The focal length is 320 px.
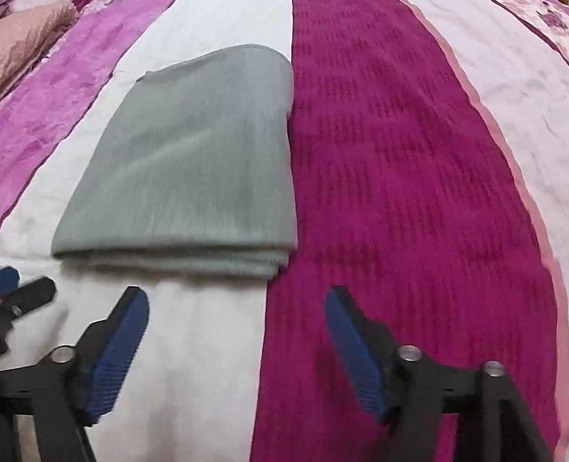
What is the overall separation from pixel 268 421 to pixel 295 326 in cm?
5.1

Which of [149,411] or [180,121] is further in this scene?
[180,121]

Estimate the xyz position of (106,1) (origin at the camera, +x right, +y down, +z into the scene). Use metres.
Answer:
(-0.714, -0.970, 0.907)

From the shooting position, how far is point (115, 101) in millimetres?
327

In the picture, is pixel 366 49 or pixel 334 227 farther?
pixel 366 49

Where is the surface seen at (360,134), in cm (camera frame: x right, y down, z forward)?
(5.8, -7.0, 22.2)

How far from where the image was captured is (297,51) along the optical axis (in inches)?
12.14

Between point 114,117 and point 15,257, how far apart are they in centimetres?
16.1

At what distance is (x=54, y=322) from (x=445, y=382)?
22.2cm

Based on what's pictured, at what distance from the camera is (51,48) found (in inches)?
24.77

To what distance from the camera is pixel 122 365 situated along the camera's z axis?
82 millimetres

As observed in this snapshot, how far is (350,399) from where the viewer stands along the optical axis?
0.435 feet

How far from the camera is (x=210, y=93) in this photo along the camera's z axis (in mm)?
207

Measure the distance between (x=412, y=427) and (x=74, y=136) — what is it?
0.398 meters

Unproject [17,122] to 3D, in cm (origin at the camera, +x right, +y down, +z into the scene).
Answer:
(-46.9, -19.0, 38.6)

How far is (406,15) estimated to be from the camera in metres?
0.336

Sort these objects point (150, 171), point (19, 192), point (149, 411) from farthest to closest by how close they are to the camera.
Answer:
1. point (19, 192)
2. point (150, 171)
3. point (149, 411)

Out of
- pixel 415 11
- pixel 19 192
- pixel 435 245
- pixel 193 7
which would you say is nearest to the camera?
pixel 435 245

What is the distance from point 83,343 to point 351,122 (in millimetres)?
225

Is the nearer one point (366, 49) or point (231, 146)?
point (231, 146)

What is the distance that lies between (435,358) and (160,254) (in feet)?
0.523

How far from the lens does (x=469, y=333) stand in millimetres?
140

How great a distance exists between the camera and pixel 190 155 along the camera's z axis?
0.185m
